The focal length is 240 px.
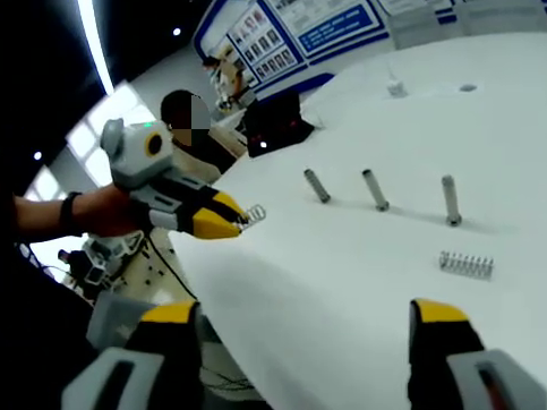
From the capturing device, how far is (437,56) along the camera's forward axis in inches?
20.41

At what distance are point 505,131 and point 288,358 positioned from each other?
39.1 centimetres

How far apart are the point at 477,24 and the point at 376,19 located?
1.501m

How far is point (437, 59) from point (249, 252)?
75.1 centimetres

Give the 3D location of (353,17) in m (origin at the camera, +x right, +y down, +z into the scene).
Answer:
(0.708, -1.810, 1.668)

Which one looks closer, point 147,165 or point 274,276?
point 147,165

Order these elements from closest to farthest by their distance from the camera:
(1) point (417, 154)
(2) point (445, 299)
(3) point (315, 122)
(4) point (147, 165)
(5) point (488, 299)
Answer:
(5) point (488, 299) < (2) point (445, 299) < (4) point (147, 165) < (1) point (417, 154) < (3) point (315, 122)

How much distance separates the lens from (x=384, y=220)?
0.252 metres

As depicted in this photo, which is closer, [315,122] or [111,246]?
[315,122]

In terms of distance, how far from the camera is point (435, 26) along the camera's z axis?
1064 mm

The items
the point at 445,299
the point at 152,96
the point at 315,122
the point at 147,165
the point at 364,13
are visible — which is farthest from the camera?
the point at 152,96

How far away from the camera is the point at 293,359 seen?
0.195 meters

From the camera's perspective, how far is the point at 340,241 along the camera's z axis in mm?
273

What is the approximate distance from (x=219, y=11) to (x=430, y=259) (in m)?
3.996

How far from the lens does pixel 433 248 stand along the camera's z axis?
0.186 m

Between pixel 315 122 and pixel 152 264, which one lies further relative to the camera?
pixel 152 264

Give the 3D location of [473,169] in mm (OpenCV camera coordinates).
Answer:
(234, -40, 205)

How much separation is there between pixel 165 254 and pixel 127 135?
2.950m

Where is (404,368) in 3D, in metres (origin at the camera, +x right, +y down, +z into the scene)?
(0.094, 0.128, 0.129)

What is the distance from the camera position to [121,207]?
0.783 ft

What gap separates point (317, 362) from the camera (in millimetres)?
179

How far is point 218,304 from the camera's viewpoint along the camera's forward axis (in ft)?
1.062

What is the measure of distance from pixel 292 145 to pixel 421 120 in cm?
33.6
